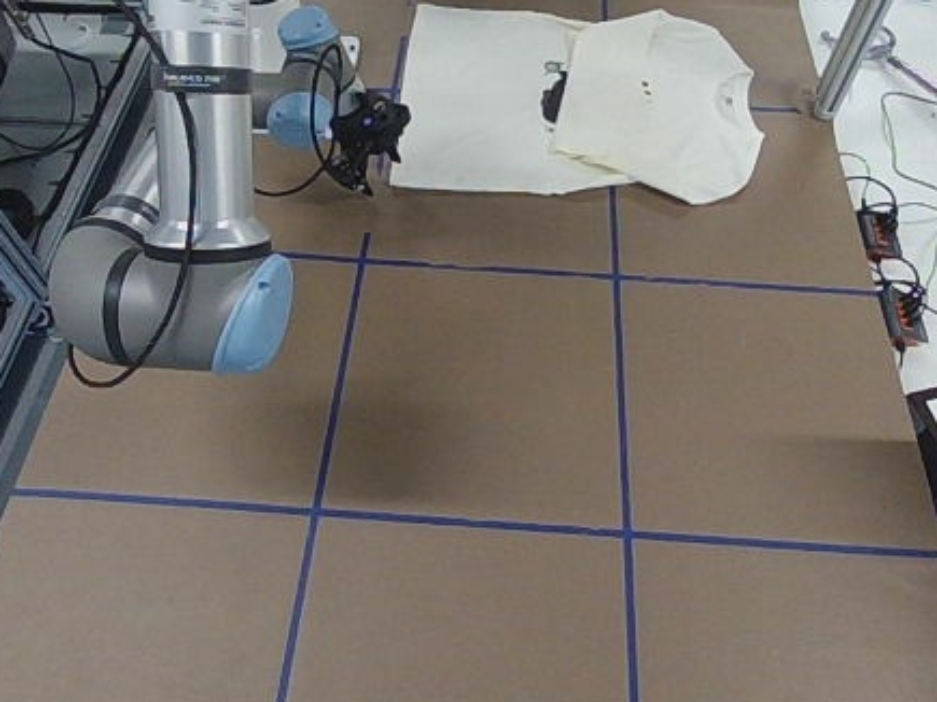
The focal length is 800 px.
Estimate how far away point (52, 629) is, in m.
0.942
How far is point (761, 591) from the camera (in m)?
0.969
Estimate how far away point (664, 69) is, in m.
1.513
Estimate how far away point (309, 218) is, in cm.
130.4
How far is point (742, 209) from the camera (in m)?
1.320
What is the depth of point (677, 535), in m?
1.008
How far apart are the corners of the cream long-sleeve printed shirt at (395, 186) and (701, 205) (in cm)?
51.1
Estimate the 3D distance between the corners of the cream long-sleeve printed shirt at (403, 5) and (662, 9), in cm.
52.0
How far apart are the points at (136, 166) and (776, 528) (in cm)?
89.0
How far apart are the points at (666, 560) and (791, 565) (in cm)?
15.5
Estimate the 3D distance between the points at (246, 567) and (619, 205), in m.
0.793
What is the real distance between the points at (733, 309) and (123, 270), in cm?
86.5
